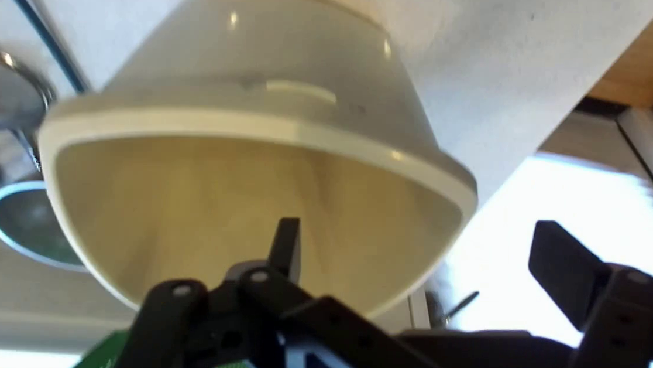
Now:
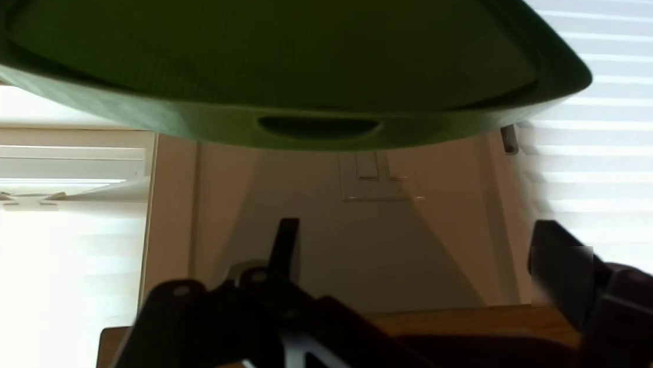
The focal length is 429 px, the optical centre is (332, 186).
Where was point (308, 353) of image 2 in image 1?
on the gripper
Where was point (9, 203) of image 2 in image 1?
out of view
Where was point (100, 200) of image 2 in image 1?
out of view
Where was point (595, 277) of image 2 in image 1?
on the gripper
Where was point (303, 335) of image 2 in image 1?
on the gripper
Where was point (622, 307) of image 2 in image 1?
on the gripper
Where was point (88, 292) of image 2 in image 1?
out of view
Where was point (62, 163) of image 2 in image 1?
out of view
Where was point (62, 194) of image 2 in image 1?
out of view
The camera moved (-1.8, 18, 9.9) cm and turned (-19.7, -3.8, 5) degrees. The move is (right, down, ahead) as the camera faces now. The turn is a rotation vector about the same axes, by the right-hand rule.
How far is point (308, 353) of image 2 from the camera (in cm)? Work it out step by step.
Same point in image 1: it moves with the camera, so can't triangulate
Depth: about 9.6 cm
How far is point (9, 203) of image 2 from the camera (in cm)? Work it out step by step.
Same point in image 1: out of view, so can't triangulate
Depth: about 62.8 cm
